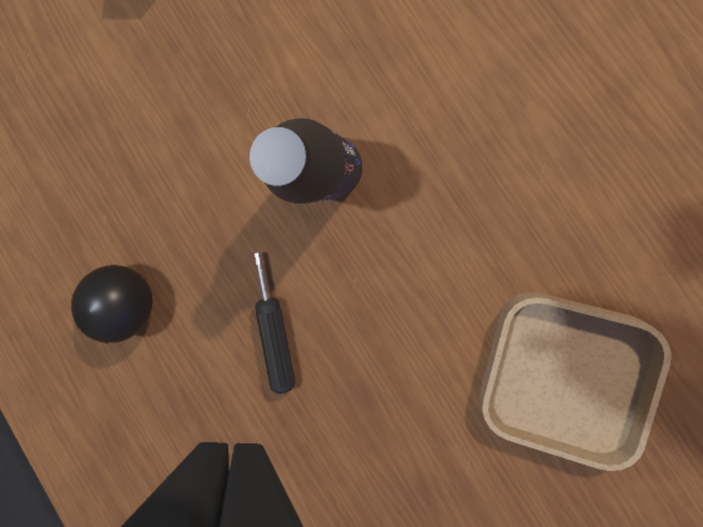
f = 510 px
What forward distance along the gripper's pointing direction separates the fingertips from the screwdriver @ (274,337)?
I'd say 28.1 cm.
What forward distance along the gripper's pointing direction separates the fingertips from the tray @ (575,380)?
I'd say 24.3 cm.
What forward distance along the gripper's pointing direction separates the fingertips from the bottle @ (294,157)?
I'd say 18.6 cm.
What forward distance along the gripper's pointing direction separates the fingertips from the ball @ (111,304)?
I'd say 28.2 cm.
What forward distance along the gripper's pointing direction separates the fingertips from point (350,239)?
I'd say 31.6 cm.
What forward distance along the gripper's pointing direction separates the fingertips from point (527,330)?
I'd say 26.2 cm.
